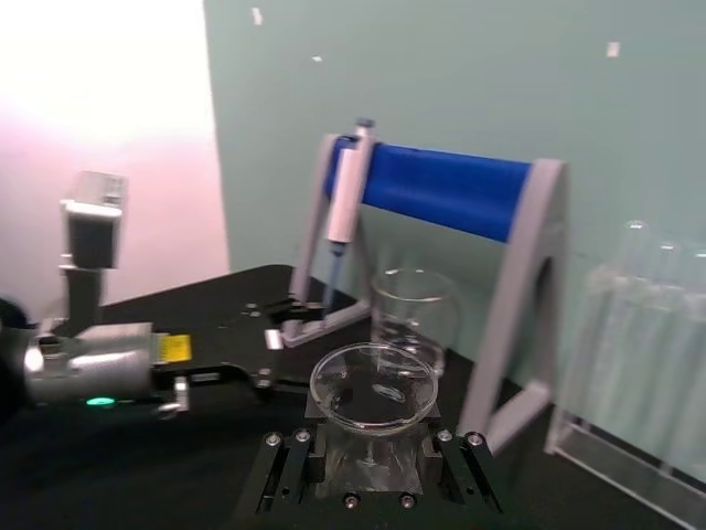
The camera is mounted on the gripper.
Compute the depth of the surface at column 564, row 151 in camera coordinates. In centimetres, please.
41.3cm
Compute the depth of the surface at column 522, row 268 in camera coordinates. In centimetres, please.
35.0cm
Compute the depth of the surface at column 627, row 374 in camera coordinates. In centimetres, please.
41.4cm
Compute the depth of the surface at column 359, row 75 in camera coordinates. In centimetres, please.
60.2cm
Compute the depth of the surface at column 542, row 269 in camera coordinates. In centimetres, please.
39.2cm
Compute the depth of the surface at column 122, row 465 in camera coordinates. In centimetres, please.
39.1cm
